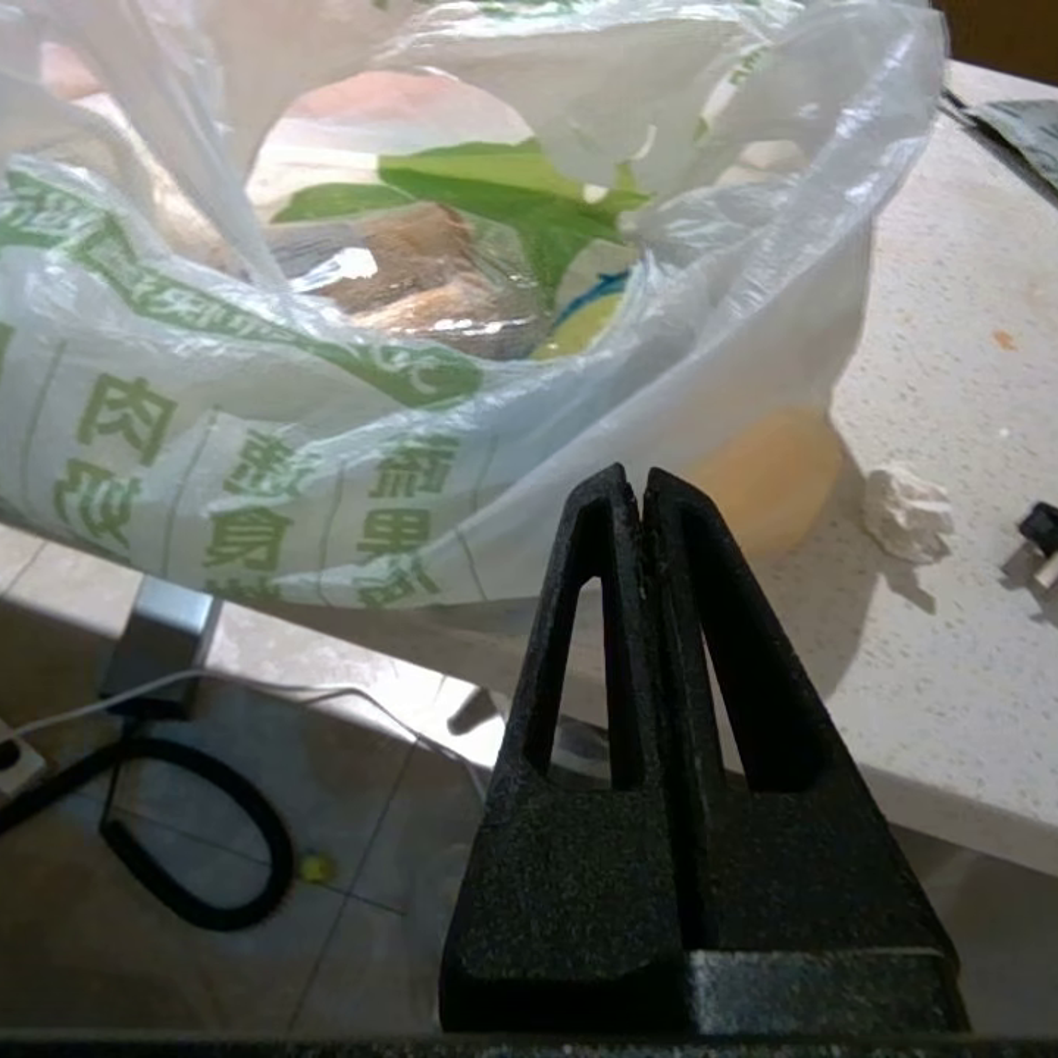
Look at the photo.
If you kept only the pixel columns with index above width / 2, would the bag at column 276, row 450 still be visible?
no
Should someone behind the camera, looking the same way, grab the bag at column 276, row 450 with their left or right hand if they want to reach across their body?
right
